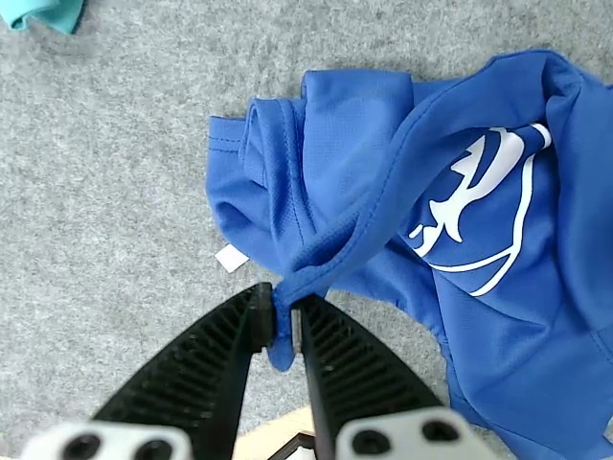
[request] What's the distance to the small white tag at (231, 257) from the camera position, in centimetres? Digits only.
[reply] 25.4
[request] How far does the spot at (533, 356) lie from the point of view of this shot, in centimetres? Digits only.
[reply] 23.4
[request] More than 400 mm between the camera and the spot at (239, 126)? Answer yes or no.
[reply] no
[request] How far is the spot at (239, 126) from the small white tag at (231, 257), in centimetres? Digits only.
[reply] 7.6
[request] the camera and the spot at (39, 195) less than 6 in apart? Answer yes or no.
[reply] no
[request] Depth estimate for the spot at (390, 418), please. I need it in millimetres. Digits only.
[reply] 79
